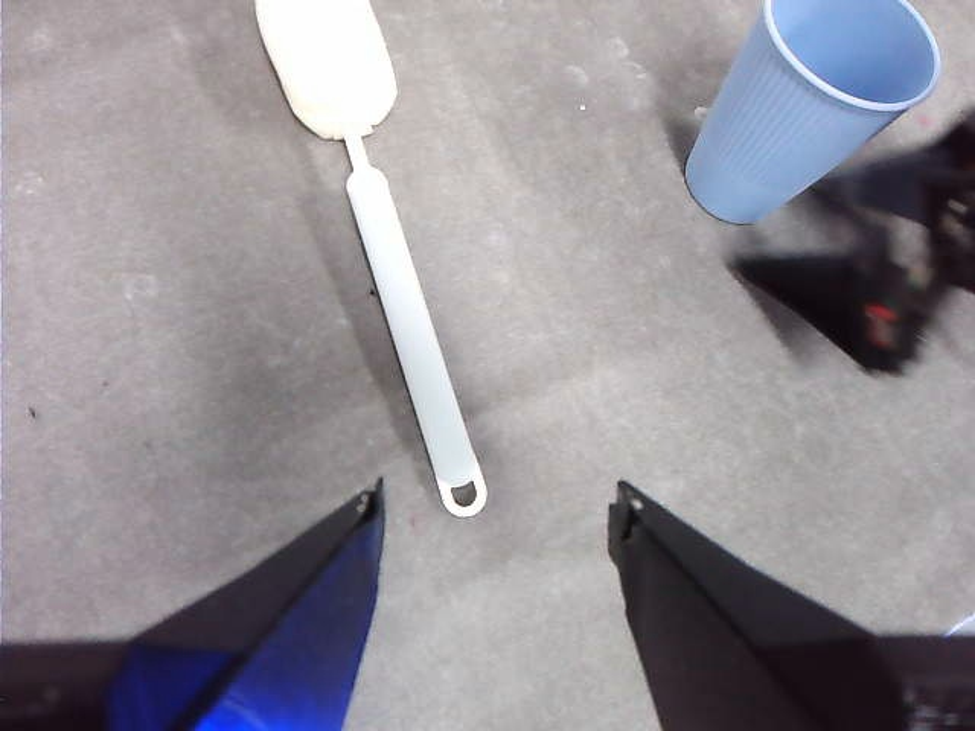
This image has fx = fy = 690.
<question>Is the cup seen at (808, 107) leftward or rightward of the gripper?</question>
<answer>right</answer>
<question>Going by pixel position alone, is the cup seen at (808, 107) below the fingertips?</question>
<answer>no</answer>
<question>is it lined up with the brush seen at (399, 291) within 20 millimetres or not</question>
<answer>no</answer>
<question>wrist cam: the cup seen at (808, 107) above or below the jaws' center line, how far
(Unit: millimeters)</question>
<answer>up by 72 millimetres</answer>
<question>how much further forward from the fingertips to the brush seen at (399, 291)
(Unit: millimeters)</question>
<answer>186 millimetres</answer>
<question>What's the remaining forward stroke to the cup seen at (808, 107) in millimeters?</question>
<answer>184 millimetres</answer>
